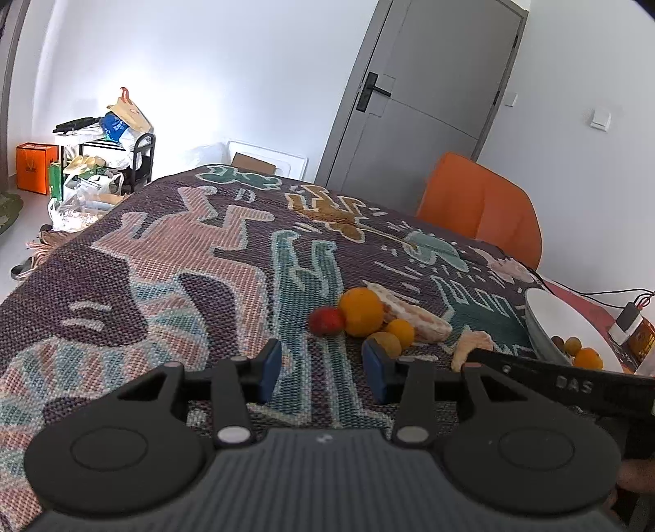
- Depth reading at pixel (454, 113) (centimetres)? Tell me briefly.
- It's about 146.1 centimeters away.
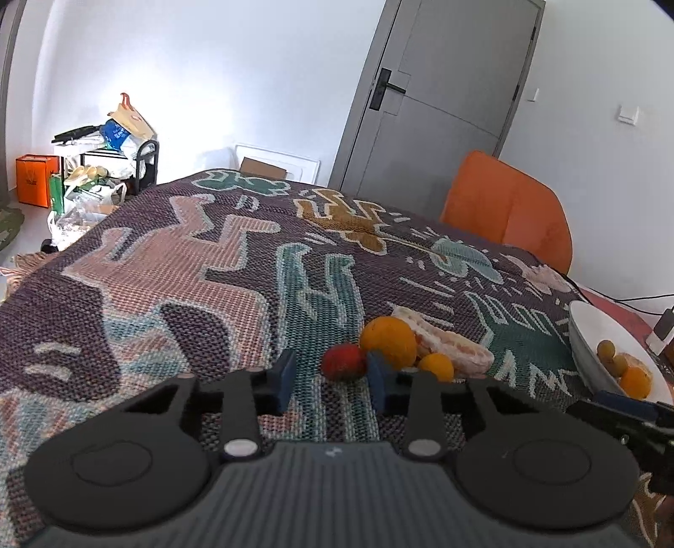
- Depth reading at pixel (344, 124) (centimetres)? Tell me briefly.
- It's about 145.0 centimeters away.
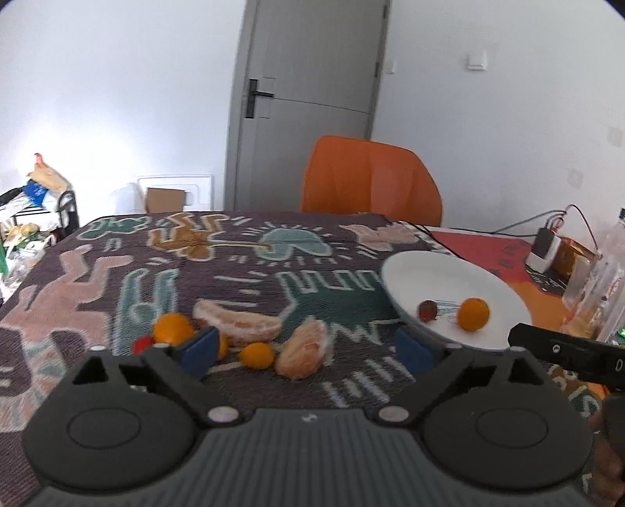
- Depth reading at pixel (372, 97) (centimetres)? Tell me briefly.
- It's about 158.4 centimeters away.
